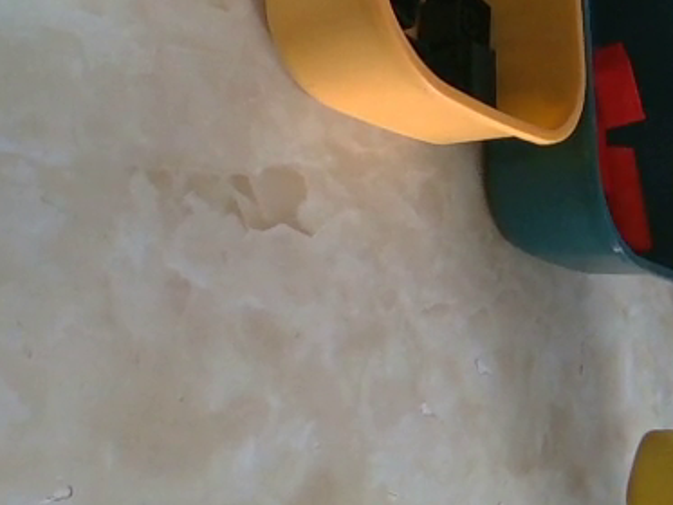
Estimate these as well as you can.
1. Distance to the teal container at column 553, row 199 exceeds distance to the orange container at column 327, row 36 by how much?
10.6 cm
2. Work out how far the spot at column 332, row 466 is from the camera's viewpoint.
28.6 cm
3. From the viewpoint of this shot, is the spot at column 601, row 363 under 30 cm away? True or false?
False
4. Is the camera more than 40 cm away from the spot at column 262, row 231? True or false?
False
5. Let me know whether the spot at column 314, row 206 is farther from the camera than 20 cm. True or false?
True
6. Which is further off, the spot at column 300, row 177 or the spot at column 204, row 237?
The spot at column 300, row 177
